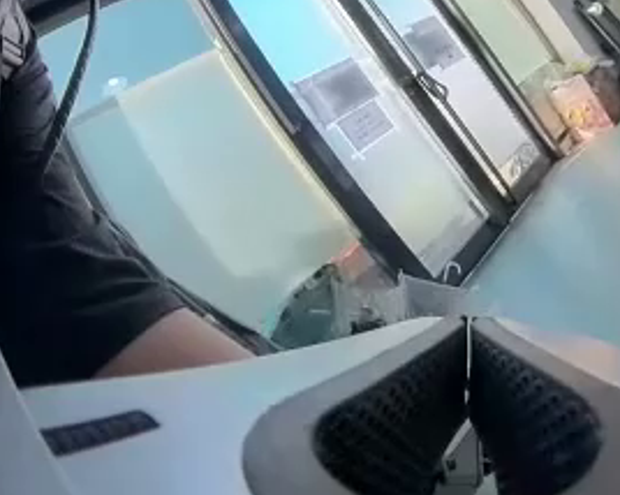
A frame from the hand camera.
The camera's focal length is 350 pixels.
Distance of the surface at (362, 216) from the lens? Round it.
1.9 m, roughly.
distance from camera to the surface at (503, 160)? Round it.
About 2.2 m from the camera.
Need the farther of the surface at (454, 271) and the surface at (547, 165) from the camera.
The surface at (547, 165) is the more distant one.
